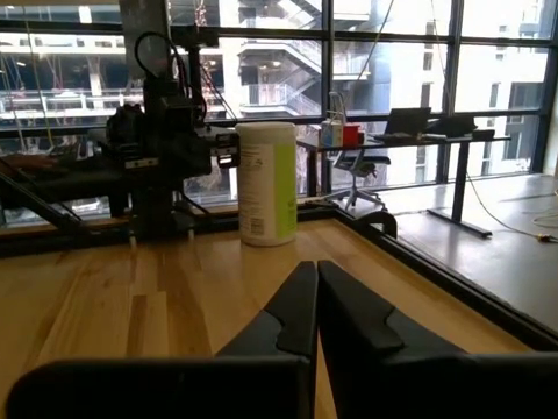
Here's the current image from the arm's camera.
Depth to pixel [462, 236], please. I need it in feet. Roughly is fine. Return JSON.
Answer: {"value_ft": 10}
Depth to pixel [305, 244], please. I need it in feet. Roughly is fine. Return JSON.
Answer: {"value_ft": 2}
Depth to pixel [509, 290], please. I need it in feet. Roughly is fine. Return JSON.
Answer: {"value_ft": 7}
Depth to pixel [293, 176], please. I need it in feet. Roughly is fine. Return JSON.
Answer: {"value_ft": 2}
Depth to pixel [302, 19], please. I need it in feet. Roughly is fine. Return JSON.
Answer: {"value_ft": 12}
Depth to pixel [351, 21], please. I need it in feet. Roughly is fine. Return JSON.
Answer: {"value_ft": 13}
how far is pixel [462, 236] from pixel [293, 176] in real life
I need it in feet. Roughly is fine. Return JSON.
Answer: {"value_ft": 9}
How much distance lies between pixel [351, 21] and pixel [305, 244], point to point (feet)? Roughly is fine. Return JSON.
Answer: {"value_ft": 12}
